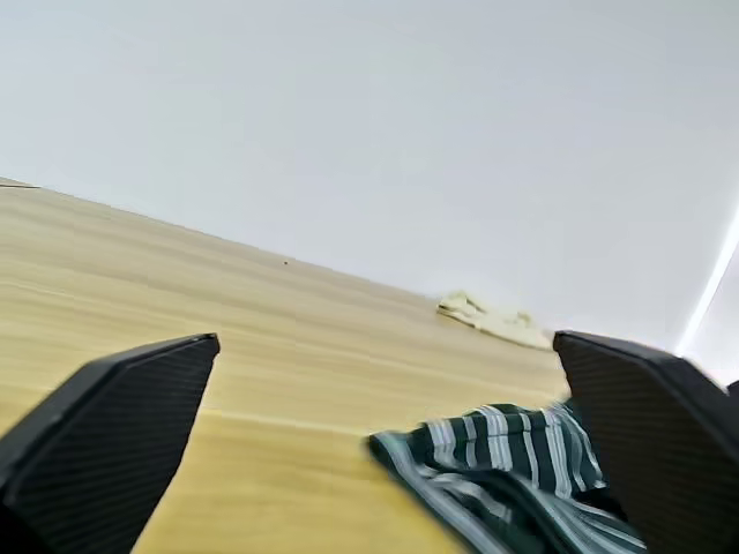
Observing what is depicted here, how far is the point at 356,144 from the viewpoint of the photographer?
0.54 m

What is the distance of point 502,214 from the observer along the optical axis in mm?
639

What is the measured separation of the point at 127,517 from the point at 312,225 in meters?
0.54

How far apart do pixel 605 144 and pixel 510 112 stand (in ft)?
0.66

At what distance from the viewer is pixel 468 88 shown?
1.802 feet

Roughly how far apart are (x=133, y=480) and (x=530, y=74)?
70.0 centimetres

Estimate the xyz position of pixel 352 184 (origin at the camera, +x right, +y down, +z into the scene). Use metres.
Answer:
(-0.038, -0.185, 0.564)

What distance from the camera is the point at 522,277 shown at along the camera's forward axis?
690 mm

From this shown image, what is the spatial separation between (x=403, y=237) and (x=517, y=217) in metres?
0.22

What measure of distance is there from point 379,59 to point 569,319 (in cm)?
60.7

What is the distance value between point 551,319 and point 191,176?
71.2 cm

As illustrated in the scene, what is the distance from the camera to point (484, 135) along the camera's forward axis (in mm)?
582

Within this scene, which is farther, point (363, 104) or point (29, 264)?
point (363, 104)

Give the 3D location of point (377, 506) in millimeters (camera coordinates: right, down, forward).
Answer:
(0, 102, 171)

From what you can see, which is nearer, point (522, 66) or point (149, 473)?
point (149, 473)

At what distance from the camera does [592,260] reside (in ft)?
2.34

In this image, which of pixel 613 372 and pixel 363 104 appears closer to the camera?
pixel 613 372

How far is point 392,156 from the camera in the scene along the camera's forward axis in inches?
22.11

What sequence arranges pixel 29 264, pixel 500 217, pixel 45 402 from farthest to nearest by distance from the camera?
pixel 500 217 > pixel 29 264 > pixel 45 402

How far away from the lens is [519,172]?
618 mm

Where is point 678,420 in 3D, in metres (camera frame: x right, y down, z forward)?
(0.046, 0.019, 0.053)

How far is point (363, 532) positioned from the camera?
6.13 inches

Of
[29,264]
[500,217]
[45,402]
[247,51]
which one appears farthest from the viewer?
[500,217]
